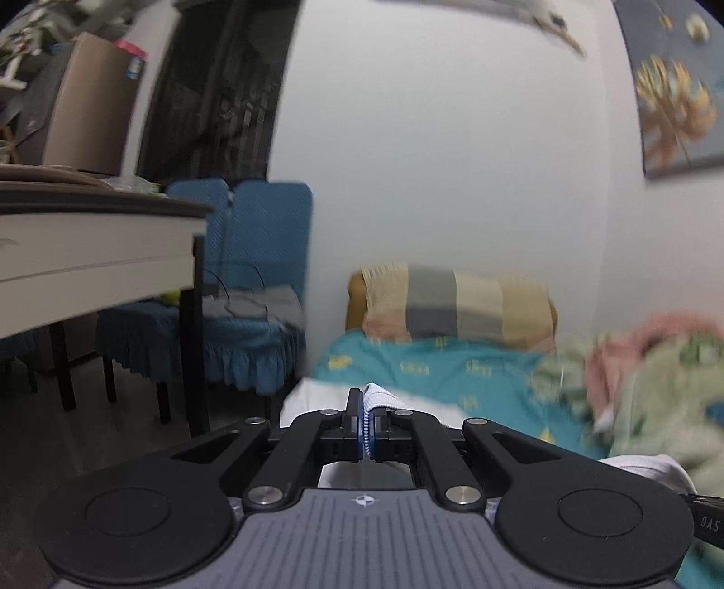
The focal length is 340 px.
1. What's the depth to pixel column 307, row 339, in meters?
The depth is 1.456 m.
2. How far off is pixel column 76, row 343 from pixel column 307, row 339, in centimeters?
113.1 cm
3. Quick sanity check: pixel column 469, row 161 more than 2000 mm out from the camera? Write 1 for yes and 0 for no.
0
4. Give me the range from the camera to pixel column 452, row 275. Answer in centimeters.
About 118.1 cm.
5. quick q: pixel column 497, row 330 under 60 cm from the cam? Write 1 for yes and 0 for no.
0
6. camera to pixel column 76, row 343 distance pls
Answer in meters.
1.128 m, roughly.
